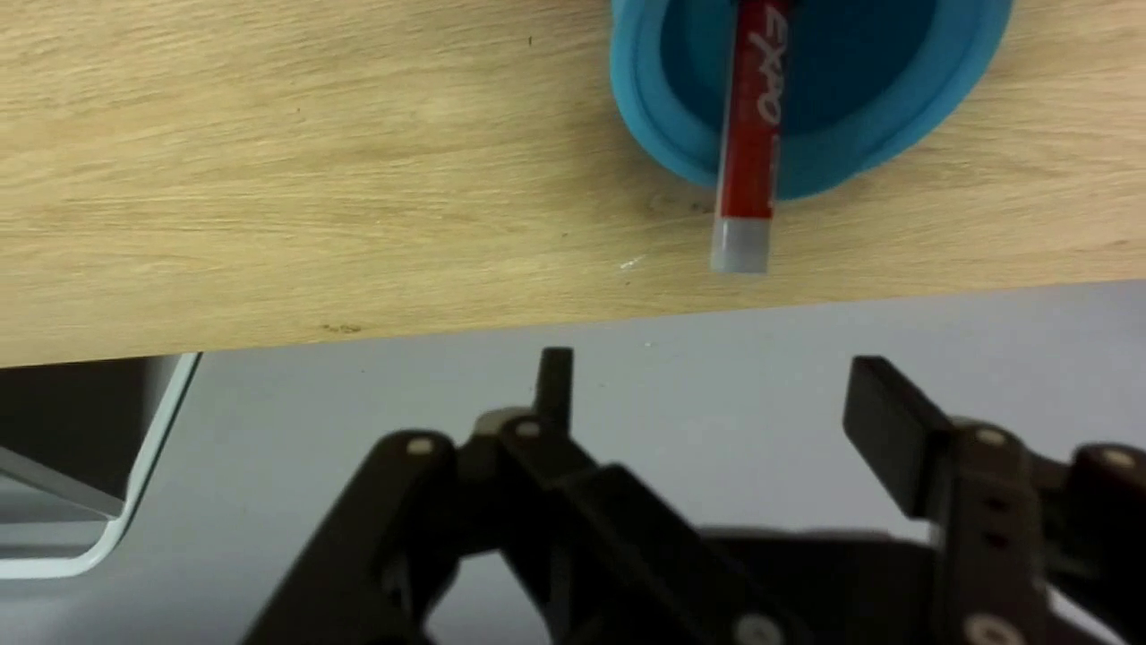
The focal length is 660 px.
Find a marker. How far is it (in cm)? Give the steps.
Pixel: (750, 135)
Opposite edges: (724, 133), (778, 138)
Apparent size = √((778 - 724)² + (138 - 133)²) = 54 px
Actual size ≈ 1.6 cm
Depth = focal length · actual size / apparent size = 660 · 1.6 / 54 = 19.6 cm
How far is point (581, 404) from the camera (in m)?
0.75
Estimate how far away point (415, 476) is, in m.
0.10
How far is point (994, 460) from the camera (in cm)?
11.2
